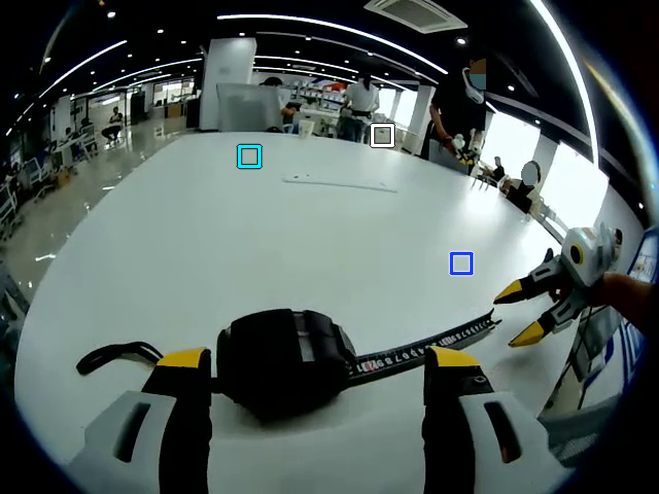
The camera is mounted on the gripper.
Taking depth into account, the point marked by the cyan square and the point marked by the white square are 336 cm apart.
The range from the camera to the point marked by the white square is 324 cm.
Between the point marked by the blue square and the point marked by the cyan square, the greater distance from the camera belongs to the point marked by the cyan square.
